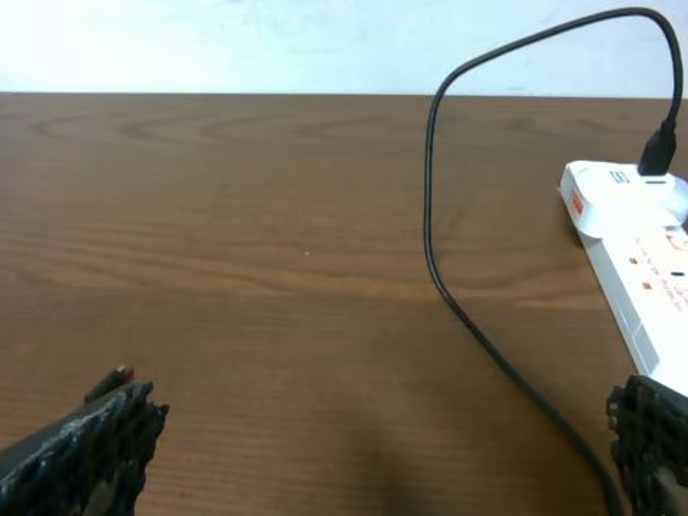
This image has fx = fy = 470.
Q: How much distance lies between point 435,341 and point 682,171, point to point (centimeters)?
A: 30.2
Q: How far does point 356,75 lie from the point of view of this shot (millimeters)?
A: 559
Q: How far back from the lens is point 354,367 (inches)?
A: 10.2
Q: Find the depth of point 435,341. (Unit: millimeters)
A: 269
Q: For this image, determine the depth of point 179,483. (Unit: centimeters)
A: 21.9
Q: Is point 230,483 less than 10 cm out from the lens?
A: no
